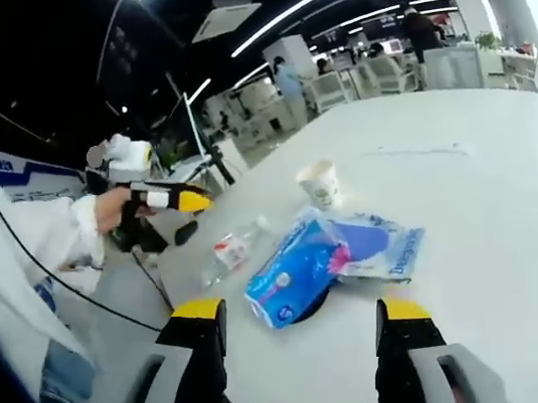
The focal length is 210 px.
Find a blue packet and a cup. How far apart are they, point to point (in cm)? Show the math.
Blue packet: at (306, 262), depth ≈ 26.4 cm
Cup: at (319, 181), depth ≈ 36.1 cm
Gap in the image plane ≈ 11.7 cm
Depth gap = 36.1 - 26.4 = 9.7 cm
Straight-line distance = sqrt(gap in the image plane^2 + depth gap^2) = sqrt(11.7^2 + 9.7^2) = 15.2 cm
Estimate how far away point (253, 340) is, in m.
0.245
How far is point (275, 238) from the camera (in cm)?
41.0
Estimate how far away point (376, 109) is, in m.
0.795
